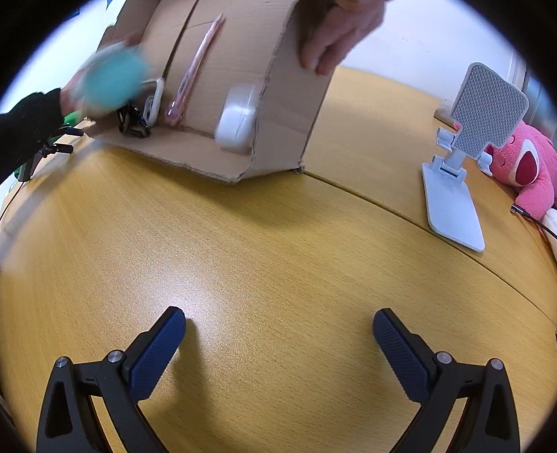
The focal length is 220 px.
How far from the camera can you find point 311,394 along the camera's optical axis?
0.269ft

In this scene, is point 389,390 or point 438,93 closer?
point 389,390

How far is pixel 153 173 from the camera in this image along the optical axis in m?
0.192

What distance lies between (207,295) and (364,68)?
93.0cm

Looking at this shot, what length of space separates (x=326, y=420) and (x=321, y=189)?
155 millimetres

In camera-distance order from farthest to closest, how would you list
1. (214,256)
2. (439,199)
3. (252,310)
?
(439,199) → (214,256) → (252,310)

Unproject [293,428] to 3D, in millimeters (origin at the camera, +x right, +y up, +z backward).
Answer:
(7, -92, -70)

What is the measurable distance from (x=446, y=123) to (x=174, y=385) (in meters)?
0.567

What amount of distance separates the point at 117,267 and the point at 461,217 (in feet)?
0.917

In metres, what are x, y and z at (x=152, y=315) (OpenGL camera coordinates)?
(-0.073, -0.050, -0.105)

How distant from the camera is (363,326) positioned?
0.339 ft

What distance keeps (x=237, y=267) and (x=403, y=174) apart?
0.576 feet

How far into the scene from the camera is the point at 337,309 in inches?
4.34

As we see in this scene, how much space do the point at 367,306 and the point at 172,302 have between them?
0.363 ft

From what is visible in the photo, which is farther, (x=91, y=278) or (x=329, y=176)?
(x=329, y=176)

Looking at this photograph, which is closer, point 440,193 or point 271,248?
point 271,248

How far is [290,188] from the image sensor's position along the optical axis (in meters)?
0.170

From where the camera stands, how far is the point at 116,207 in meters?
0.164

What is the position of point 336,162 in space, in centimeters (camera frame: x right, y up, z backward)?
(5.3, 5.9, -19.4)

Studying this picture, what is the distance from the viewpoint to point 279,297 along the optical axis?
115 mm

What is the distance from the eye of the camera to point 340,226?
14.7cm

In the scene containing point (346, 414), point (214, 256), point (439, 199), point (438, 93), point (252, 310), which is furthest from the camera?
point (438, 93)

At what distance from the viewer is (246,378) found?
0.288 ft
